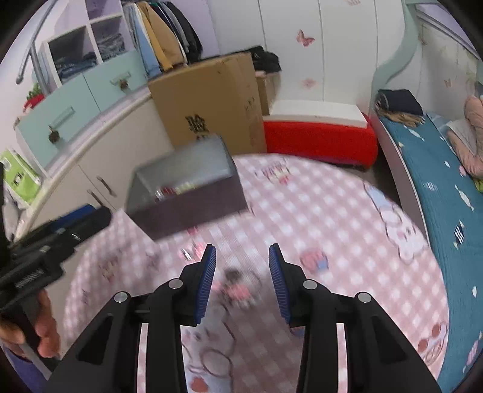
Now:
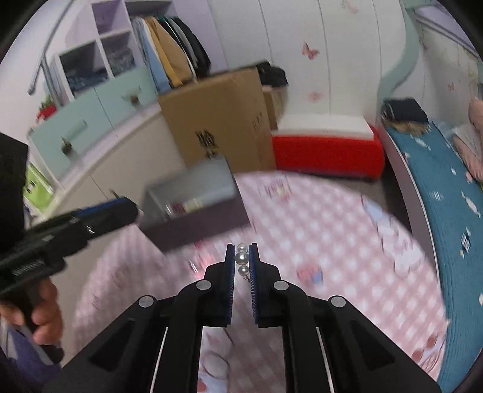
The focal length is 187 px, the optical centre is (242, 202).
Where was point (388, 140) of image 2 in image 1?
[381, 129]
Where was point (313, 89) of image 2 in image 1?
[307, 75]
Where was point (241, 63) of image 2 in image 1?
[234, 48]
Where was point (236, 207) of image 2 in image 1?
[233, 189]
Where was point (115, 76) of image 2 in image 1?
[104, 61]
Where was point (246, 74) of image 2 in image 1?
[239, 58]
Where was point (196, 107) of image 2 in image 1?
[187, 91]
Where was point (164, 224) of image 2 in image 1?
[154, 208]
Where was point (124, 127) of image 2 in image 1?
[113, 112]
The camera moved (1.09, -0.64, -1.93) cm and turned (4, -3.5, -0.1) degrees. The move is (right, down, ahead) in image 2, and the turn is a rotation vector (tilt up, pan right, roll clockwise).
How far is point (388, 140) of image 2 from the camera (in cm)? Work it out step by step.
Match in image 1: (381, 129)
Lens distortion: too large to triangulate
Depth ≈ 87.9 cm
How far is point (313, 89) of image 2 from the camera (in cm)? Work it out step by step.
Match in image 1: (307, 75)
Lens distortion: too large to triangulate
Depth ≈ 111.9 cm
